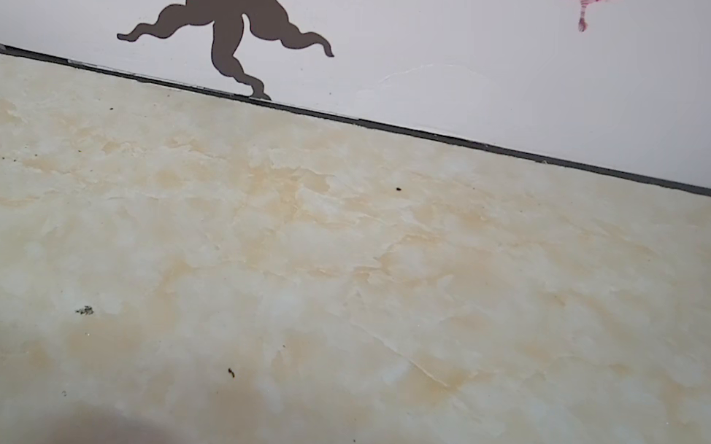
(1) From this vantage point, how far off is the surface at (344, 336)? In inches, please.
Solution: 14.3 inches.
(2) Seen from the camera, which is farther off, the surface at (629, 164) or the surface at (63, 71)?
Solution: The surface at (629, 164).
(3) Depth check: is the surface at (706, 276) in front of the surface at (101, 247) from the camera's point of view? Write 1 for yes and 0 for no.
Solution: 0
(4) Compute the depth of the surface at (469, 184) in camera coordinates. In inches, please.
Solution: 20.5 inches.
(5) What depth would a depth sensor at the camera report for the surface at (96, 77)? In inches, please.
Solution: 20.0 inches.
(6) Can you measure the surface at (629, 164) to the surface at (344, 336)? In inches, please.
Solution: 16.2 inches.
